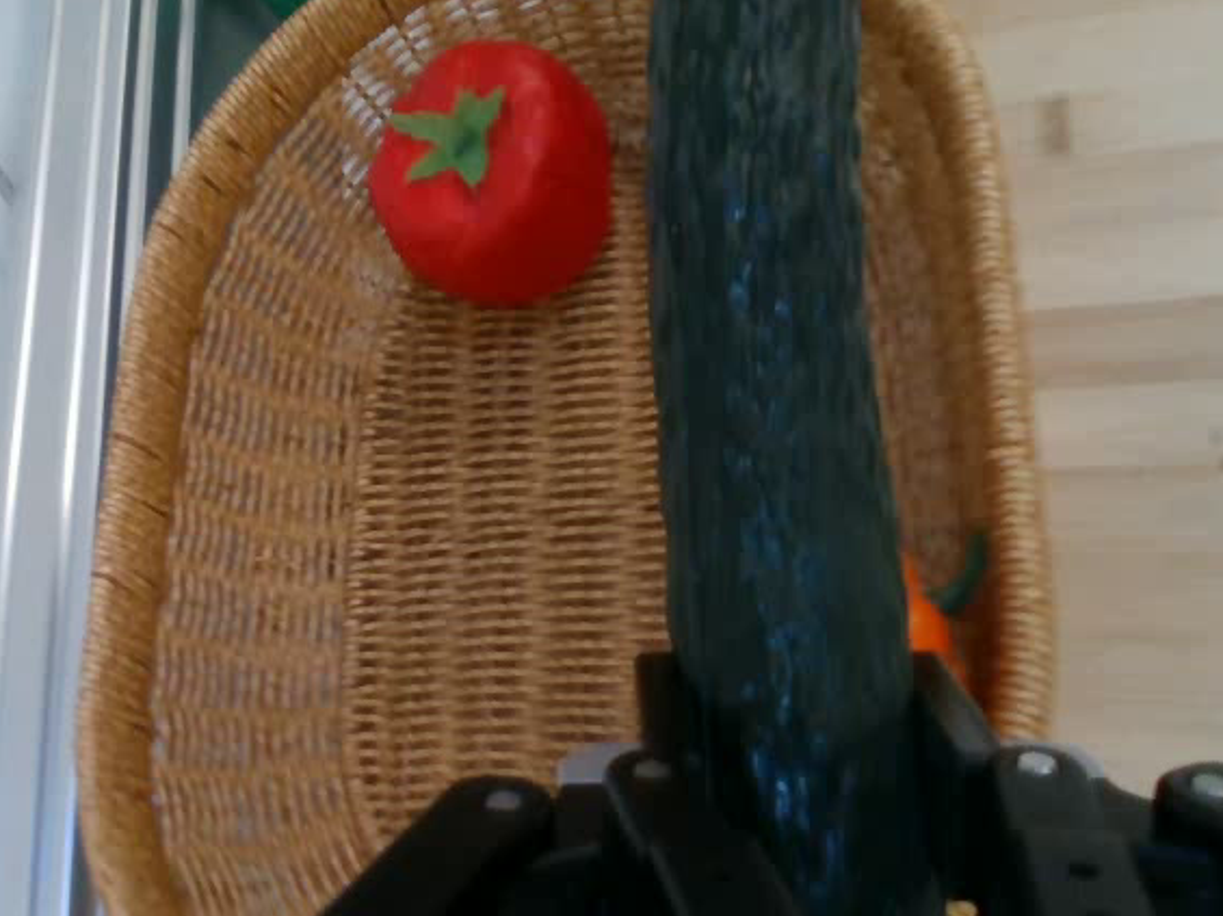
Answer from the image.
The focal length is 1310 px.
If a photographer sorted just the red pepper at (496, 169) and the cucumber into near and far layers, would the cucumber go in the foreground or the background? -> The foreground.
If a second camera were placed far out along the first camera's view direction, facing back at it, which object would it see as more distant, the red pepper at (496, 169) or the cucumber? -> The cucumber.
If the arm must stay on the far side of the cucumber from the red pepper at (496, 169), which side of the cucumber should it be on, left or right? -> Right.
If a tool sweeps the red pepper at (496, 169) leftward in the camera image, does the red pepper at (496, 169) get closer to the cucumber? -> No.
